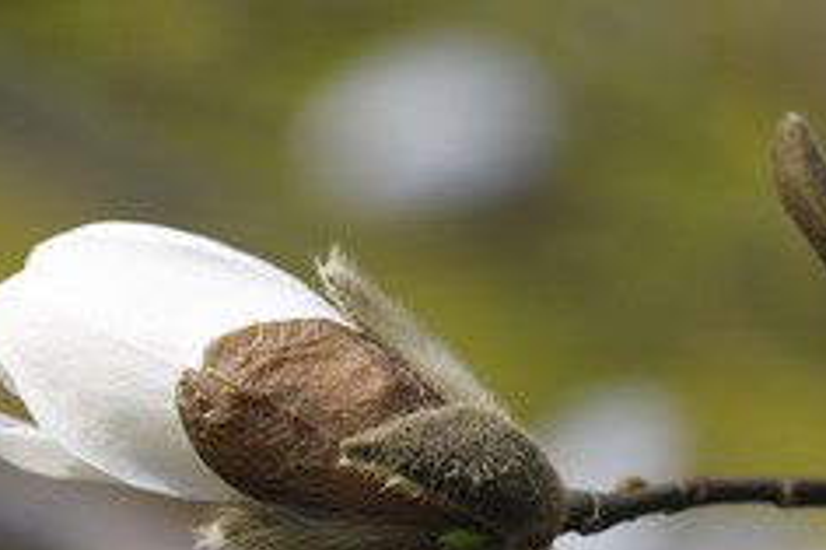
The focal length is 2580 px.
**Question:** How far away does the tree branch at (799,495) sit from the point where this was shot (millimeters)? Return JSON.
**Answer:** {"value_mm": 211}

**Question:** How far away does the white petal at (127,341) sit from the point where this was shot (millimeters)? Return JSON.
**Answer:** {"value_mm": 210}

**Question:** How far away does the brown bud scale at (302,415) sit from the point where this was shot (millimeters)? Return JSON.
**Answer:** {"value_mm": 208}

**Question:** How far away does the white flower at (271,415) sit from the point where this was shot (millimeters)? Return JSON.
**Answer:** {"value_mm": 208}

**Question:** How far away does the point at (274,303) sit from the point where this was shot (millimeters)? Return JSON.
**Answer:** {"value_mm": 214}

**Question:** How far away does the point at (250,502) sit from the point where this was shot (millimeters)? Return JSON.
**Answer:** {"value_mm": 213}

